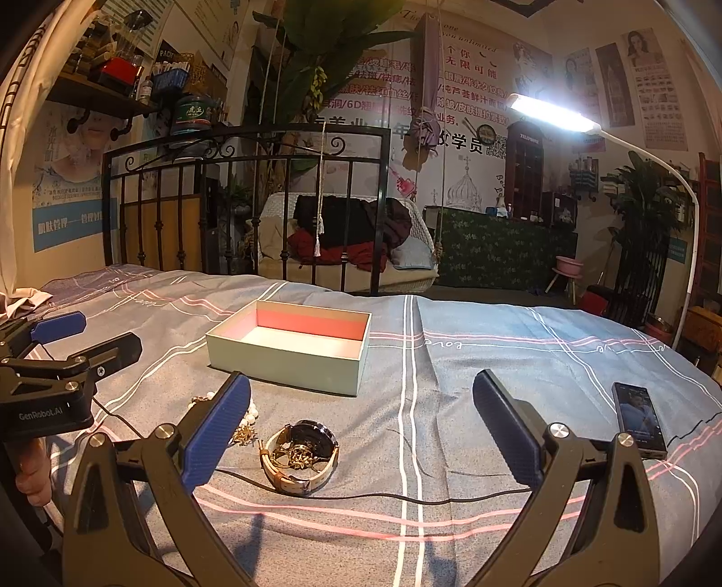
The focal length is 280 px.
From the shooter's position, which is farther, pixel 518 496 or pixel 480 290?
pixel 480 290

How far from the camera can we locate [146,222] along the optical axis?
2.935 ft

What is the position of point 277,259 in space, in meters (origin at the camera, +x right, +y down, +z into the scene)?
(-0.487, -0.190, 1.590)

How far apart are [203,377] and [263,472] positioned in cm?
16.9

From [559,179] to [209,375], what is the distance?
3.833 metres

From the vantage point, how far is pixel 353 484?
0.174m

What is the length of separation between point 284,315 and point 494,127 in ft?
10.620

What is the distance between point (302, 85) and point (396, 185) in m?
1.359

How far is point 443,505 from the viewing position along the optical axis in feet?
0.502

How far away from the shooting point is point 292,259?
1646 millimetres

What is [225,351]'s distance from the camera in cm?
31.1

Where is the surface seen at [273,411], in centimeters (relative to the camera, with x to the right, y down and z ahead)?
(-8.8, 12.2, 25.8)

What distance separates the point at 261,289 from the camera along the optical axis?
586 millimetres

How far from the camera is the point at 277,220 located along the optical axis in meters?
1.751

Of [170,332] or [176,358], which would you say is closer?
[176,358]

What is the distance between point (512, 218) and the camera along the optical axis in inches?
96.12

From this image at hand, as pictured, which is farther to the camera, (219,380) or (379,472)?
(219,380)

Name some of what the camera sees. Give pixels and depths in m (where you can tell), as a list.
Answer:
- lit lamp [550, 113]: 0.332 m
- phone [638, 417]
- black cable [361, 494]
- gold chain [299, 457]
